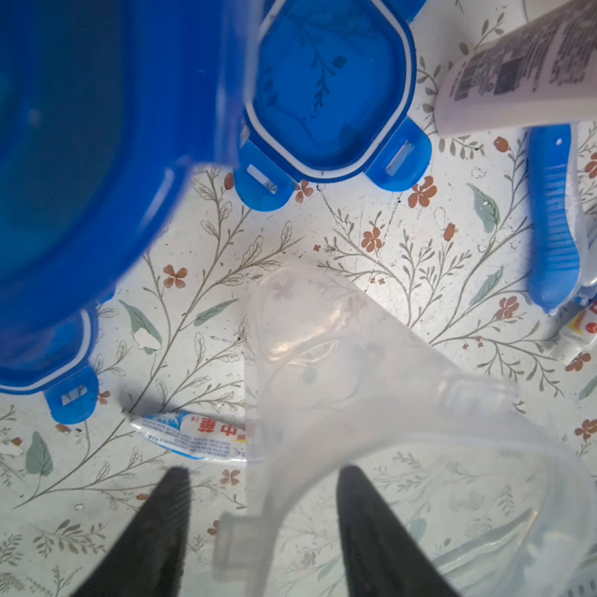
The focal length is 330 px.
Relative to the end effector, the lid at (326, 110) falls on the right.
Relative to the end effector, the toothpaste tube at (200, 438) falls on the left.
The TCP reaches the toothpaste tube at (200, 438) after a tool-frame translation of 4.6 centimetres left, 8.7 centimetres down and 9.2 centimetres forward.
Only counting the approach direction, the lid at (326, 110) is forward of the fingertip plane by 11.9 centimetres.
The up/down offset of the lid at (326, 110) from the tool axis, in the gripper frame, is 9.0 centimetres up.
